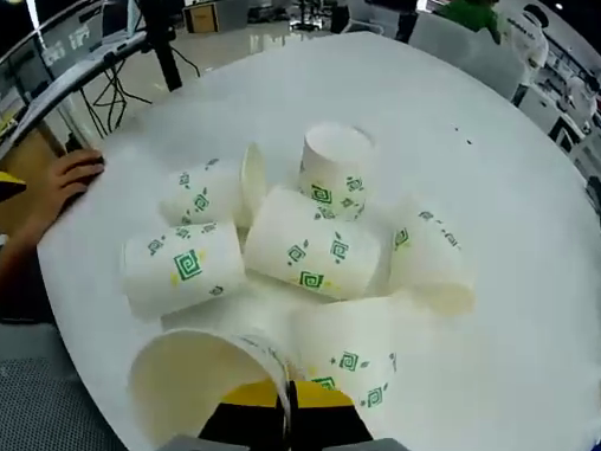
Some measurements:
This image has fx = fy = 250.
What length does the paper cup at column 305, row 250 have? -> 8.6 cm
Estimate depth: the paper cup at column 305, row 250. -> 15.9 cm
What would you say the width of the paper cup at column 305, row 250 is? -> 5.0 cm
